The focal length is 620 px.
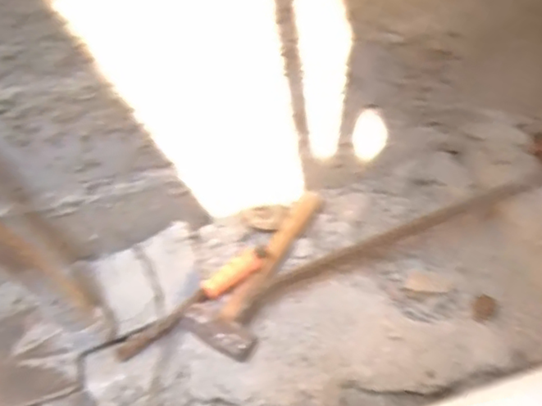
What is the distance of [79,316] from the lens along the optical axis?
0.84 meters

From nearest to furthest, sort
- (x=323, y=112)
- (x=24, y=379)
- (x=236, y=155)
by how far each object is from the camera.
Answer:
(x=24, y=379), (x=323, y=112), (x=236, y=155)

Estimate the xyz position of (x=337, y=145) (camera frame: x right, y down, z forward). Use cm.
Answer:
(10.6, -9.3, 99.1)

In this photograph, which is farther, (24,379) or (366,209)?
(366,209)

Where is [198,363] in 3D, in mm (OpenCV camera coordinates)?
(-102, 227, 870)

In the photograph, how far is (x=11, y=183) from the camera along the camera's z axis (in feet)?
2.78

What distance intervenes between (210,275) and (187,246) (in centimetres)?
5.7

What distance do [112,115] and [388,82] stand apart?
0.41m

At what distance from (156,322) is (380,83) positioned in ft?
1.62

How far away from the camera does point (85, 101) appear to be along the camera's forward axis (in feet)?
2.60

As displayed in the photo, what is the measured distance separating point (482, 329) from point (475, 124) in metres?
0.35

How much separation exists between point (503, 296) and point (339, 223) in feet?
0.92

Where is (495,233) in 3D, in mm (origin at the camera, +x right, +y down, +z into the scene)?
(355, 49, 988)

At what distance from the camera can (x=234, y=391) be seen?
84.9 cm

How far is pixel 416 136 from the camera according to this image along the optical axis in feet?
3.47

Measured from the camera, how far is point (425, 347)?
85.9 cm

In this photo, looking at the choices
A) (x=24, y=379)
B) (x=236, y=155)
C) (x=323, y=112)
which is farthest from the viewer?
(x=236, y=155)

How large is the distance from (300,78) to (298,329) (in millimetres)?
365

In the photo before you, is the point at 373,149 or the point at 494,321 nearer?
the point at 494,321

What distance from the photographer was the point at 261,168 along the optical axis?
1446 millimetres

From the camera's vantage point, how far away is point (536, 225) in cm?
95.3

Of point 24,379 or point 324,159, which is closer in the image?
point 24,379

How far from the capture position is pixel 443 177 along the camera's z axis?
1065mm
